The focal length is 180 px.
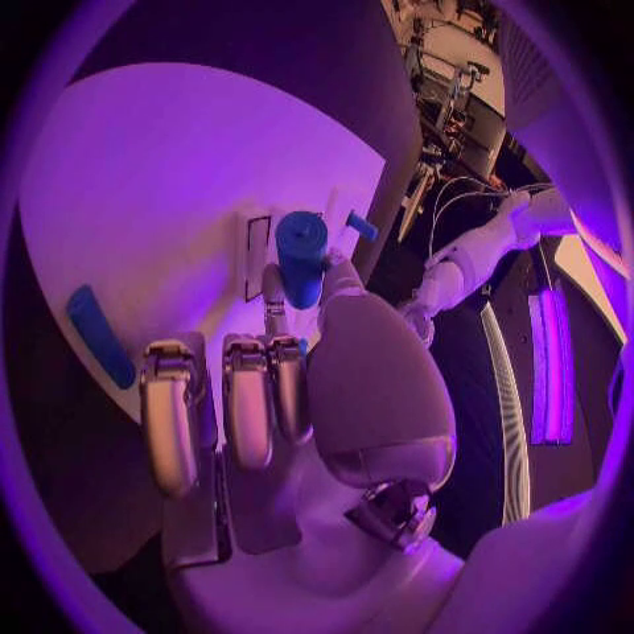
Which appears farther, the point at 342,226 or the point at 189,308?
the point at 342,226

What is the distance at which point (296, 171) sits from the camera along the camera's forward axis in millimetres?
120

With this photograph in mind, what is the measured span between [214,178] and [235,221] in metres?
0.028

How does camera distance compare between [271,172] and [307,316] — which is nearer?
[271,172]

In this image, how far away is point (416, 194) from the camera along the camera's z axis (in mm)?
1306

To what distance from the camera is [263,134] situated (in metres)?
0.083

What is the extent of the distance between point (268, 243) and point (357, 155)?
0.486 feet

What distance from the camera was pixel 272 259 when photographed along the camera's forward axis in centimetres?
13.3

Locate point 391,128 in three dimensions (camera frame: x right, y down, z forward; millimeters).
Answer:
(127, -243, 208)

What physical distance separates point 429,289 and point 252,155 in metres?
0.396

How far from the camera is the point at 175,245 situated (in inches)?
2.95

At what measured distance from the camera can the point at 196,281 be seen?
0.321ft

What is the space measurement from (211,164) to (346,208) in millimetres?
184

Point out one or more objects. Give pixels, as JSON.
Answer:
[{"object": "blue bar", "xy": [99, 336]}]

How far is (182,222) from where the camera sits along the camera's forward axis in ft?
0.240

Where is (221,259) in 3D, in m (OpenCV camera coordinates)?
(-0.061, -0.031, 0.107)

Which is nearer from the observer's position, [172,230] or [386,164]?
[172,230]

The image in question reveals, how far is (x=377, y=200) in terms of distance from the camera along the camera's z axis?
0.313 m
